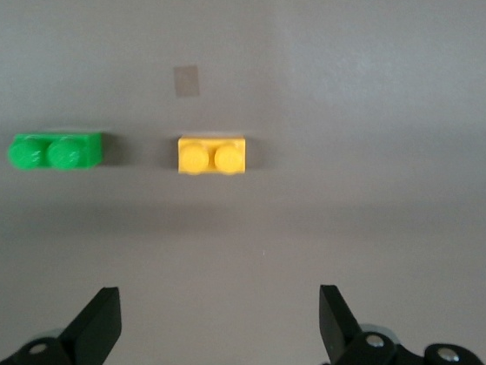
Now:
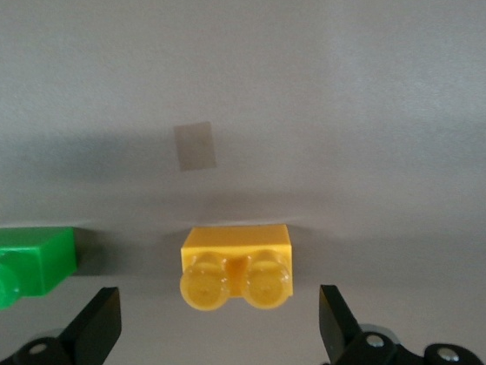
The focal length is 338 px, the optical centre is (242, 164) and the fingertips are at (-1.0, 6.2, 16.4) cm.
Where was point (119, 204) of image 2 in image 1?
[134, 117]
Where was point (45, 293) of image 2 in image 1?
[88, 166]
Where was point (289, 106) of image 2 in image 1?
[248, 59]
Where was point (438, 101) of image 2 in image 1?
[339, 62]
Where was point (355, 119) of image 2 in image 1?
[288, 70]
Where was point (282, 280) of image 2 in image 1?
[239, 156]
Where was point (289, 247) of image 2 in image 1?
[243, 142]
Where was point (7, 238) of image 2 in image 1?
[59, 133]
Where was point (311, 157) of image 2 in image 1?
[261, 93]
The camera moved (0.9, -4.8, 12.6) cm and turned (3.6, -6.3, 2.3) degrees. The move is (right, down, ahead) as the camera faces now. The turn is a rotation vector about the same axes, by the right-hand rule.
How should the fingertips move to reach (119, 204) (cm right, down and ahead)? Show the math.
In image 1: (134, 117)
Lens distortion: small
Without the rotation = (134, 117) rotated by (-3.6, 6.3, -2.3) degrees = (173, 143)
Shift in y = 143 - 204 = -61 px
Pixels from centre = 143 - 164 = -21 px
Depth = (focal length * move down - pixels from centre * move ahead) / shift = (338 * (-4.8) - (-21) * 12.6) / (-61) = (-1622.4 - (-264.6)) / (-61) = -1357.8 / (-61) = 22.3 cm
Right of the camera = (x - centre x) * depth / focal length = (119 - 242) * 22.3 / 338 = -8.1 cm
Down from the camera = (y - centre y) * depth / focal length = (204 - 164) * 22.3 / 338 = 2.6 cm
Offset = (right, down, depth) - fingertips = (-8.1, 2.6, 22.3) - (-1.0, 6.2, 16.4) = (-7.1, -3.6, 5.9) cm
Between the fingers? no
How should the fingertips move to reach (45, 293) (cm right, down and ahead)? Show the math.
In image 1: (88, 166)
Lens distortion: small
Without the rotation = (88, 166) rotated by (-3.6, 6.3, -2.3) degrees = (131, 192)
Shift in y = 192 - 293 = -101 px
Pixels from centre = 192 - 164 = 28 px
Depth = (focal length * move down - pixels from centre * move ahead) / shift = (338 * (-4.8) - 28 * 12.6) / (-101) = (-1622.4 - 352.8) / (-101) = -1975.2 / (-101) = 19.6 cm
Right of the camera = (x - centre x) * depth / focal length = (45 - 242) * 19.6 / 338 = -11.4 cm
Down from the camera = (y - centre y) * depth / focal length = (293 - 164) * 19.6 / 338 = 7.5 cm
Offset = (right, down, depth) - fingertips = (-11.4, 7.5, 19.6) - (-1.0, 6.2, 16.4) = (-10.4, 1.3, 3.2) cm
Between the fingers? no
